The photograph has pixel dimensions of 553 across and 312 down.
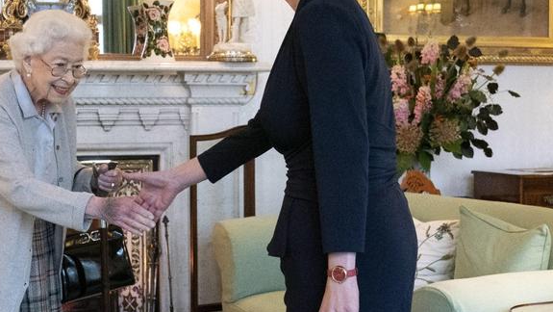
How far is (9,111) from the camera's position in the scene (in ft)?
8.92

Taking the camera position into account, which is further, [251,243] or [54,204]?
[251,243]

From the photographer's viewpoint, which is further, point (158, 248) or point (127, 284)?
point (158, 248)

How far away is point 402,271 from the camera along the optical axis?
1927 mm

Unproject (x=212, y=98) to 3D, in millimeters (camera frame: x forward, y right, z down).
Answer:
(5516, -345, -304)

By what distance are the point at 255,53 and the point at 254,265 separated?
161cm

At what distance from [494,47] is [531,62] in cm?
27

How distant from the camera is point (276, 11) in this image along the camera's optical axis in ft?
19.0

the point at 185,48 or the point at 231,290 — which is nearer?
the point at 231,290

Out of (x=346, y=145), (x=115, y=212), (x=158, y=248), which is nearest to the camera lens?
(x=346, y=145)

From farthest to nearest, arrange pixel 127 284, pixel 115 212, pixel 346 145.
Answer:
pixel 127 284
pixel 115 212
pixel 346 145

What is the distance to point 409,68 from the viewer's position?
5.42 metres

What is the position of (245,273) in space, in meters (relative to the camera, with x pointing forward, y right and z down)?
(4.50, -0.14, 0.52)

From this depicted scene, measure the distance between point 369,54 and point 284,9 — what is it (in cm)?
400

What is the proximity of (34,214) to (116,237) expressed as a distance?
4.61 ft

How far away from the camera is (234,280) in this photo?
450 cm

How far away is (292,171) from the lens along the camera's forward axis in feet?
6.41

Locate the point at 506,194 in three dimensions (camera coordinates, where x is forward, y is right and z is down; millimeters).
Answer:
(5800, 1288, 215)

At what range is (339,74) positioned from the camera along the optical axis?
1806mm

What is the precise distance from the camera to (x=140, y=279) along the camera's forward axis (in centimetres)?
539

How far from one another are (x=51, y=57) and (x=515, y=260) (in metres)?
1.60

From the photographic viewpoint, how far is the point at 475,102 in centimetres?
546

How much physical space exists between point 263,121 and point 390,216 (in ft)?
0.99
